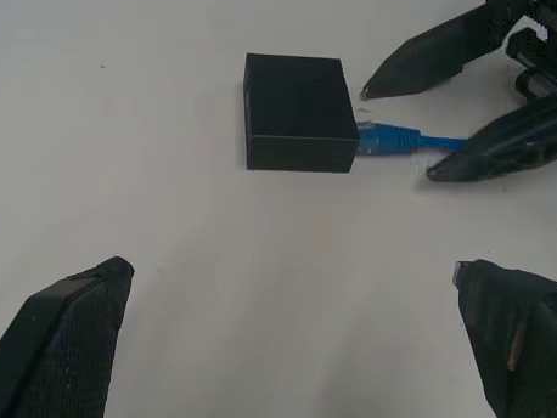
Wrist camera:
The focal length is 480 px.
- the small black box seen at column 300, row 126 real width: 4.3 centimeters.
